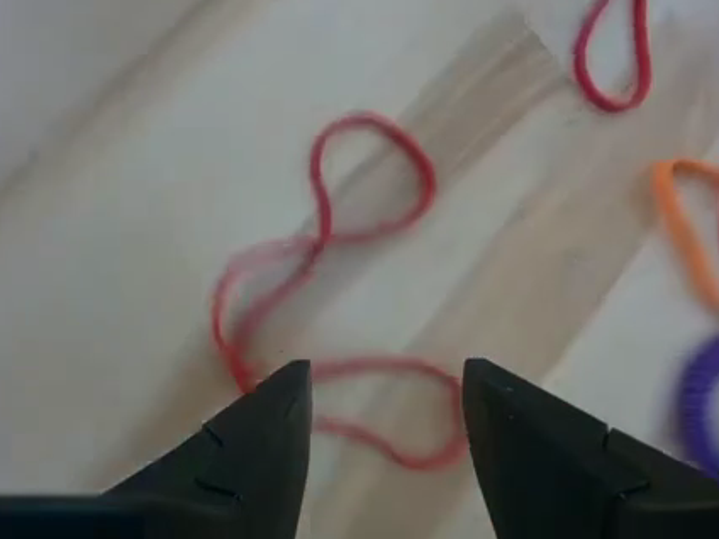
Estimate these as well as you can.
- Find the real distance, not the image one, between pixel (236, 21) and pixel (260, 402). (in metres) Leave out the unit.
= 0.101
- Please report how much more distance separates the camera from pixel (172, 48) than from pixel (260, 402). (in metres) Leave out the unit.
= 0.051
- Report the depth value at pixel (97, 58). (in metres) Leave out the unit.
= 0.127
